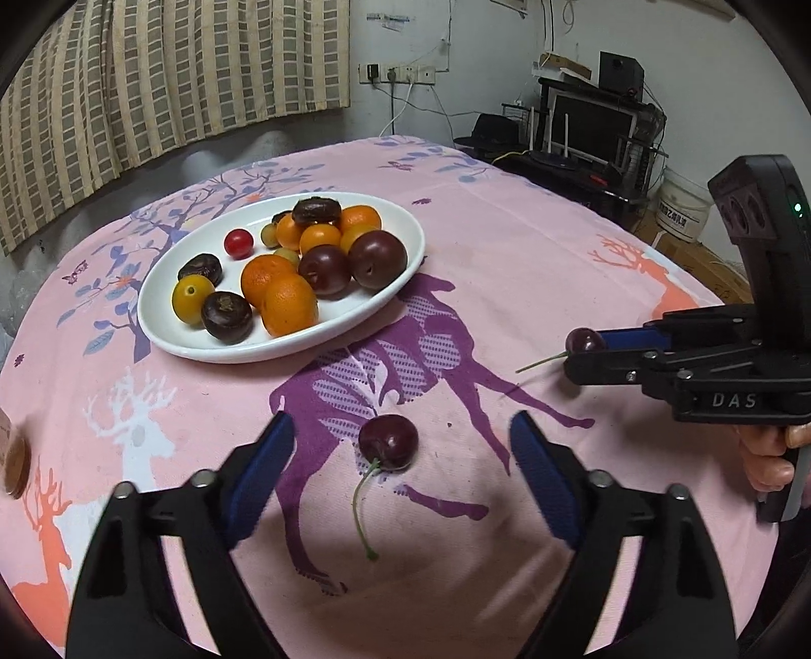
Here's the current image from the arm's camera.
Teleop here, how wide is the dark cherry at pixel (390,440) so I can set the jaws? Just about 2.8 cm.
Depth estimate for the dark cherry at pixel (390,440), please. Maybe 13.4 cm.
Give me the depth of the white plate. It's about 19.2 cm away.
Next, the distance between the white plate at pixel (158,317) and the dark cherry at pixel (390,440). I get 20.5 cm.
